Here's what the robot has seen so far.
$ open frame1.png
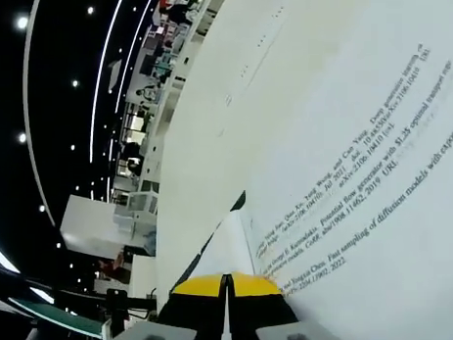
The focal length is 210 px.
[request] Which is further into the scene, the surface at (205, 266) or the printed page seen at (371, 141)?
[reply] the surface at (205, 266)
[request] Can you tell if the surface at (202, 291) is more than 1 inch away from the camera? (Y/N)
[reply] Y
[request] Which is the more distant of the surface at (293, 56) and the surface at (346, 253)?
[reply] the surface at (293, 56)
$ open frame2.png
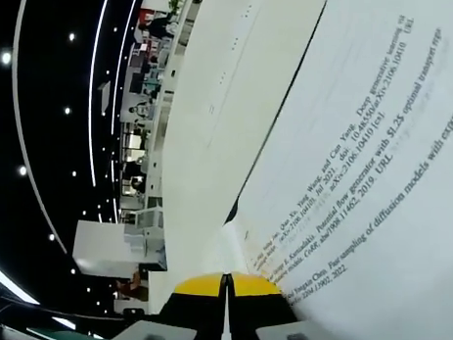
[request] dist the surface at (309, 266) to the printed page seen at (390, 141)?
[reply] 2.1 inches
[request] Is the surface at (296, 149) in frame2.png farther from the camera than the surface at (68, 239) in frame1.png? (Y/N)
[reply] N
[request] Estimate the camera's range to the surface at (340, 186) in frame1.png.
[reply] 2.9 inches
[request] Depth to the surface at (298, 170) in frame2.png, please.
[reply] 3.2 inches
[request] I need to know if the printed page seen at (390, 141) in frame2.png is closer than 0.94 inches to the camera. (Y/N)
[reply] N
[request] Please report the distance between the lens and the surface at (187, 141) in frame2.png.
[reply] 15.0 inches
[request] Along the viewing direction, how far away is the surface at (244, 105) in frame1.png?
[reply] 8.1 inches
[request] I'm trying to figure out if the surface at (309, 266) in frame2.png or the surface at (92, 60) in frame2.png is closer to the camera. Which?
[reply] the surface at (309, 266) in frame2.png
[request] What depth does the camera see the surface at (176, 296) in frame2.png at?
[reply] 2.9 inches
